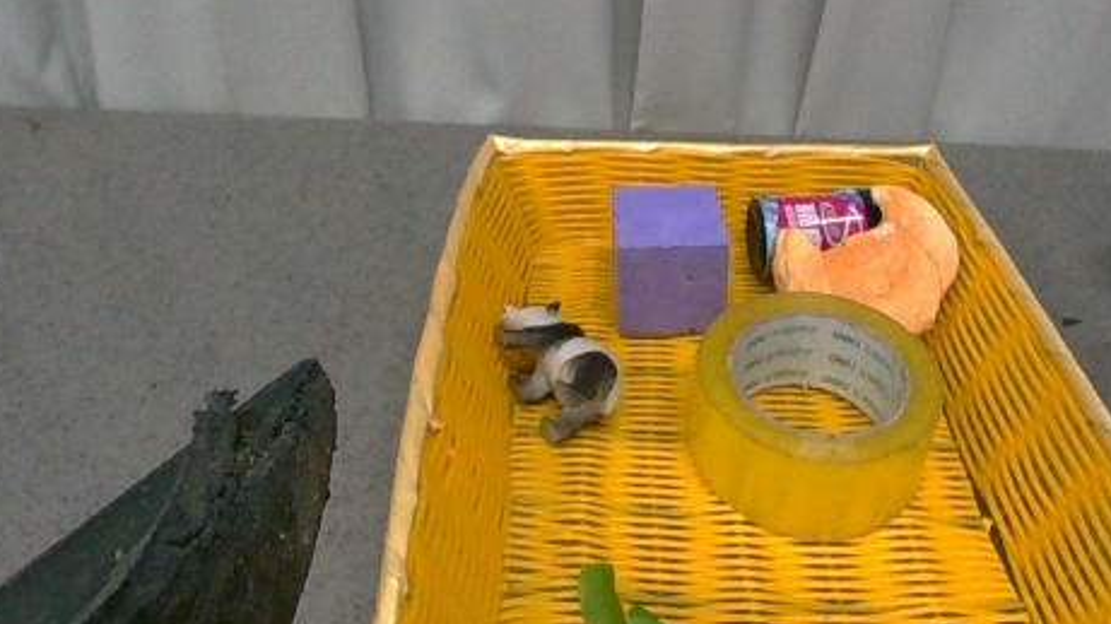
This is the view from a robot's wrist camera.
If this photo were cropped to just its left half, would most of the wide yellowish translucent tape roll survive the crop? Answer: no
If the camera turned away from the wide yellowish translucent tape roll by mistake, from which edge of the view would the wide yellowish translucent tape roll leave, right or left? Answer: right
